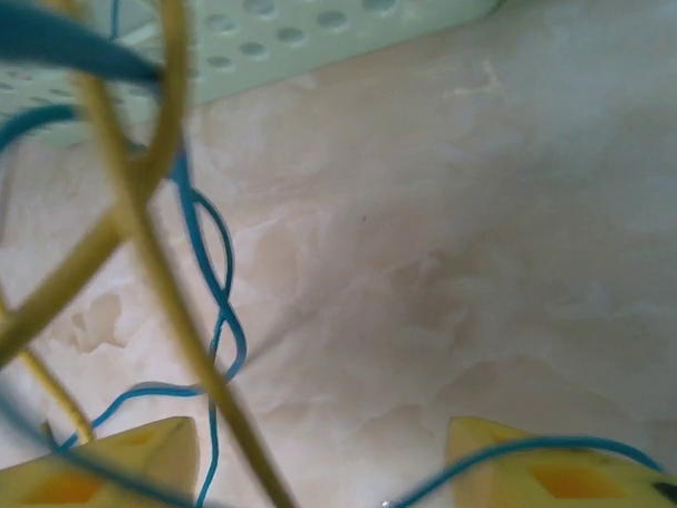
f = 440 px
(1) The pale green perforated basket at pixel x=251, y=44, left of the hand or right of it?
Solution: left
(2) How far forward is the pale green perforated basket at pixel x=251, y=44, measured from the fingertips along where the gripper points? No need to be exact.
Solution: 9 cm
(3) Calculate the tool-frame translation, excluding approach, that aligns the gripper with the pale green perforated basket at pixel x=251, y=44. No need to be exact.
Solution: 2 cm to the left and 8 cm up
